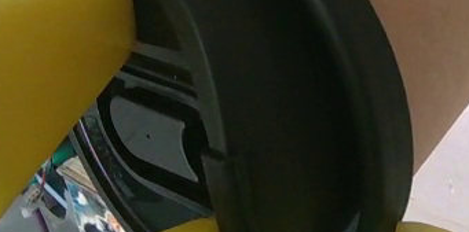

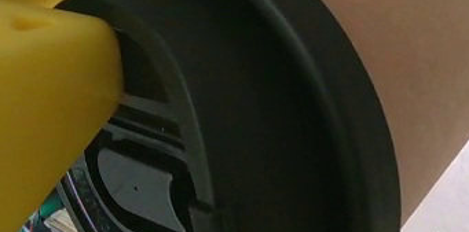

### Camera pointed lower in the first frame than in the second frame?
yes

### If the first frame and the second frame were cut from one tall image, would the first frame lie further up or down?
down

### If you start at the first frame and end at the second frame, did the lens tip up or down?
up

